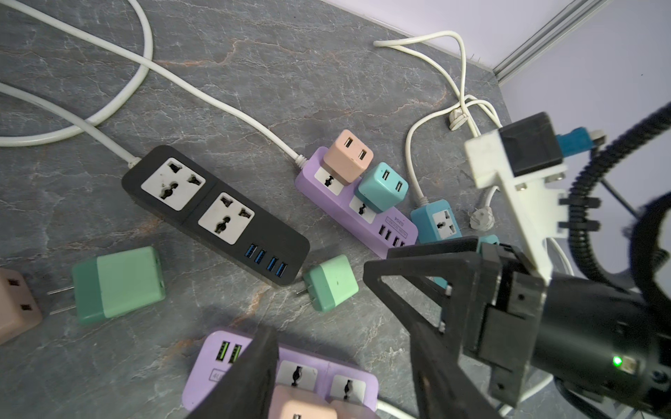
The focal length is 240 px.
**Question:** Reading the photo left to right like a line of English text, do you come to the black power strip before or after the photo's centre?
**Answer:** Before

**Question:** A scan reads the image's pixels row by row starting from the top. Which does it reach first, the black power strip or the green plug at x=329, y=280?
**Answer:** The black power strip

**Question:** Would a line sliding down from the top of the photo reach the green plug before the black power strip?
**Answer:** No

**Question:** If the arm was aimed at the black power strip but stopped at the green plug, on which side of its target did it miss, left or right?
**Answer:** Right

